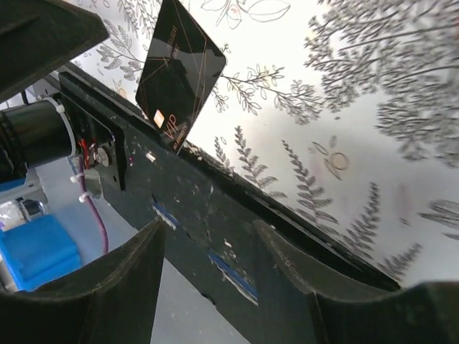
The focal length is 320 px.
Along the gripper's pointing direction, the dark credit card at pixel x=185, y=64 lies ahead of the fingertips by 0.09 meters.
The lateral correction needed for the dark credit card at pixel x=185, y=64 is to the left.
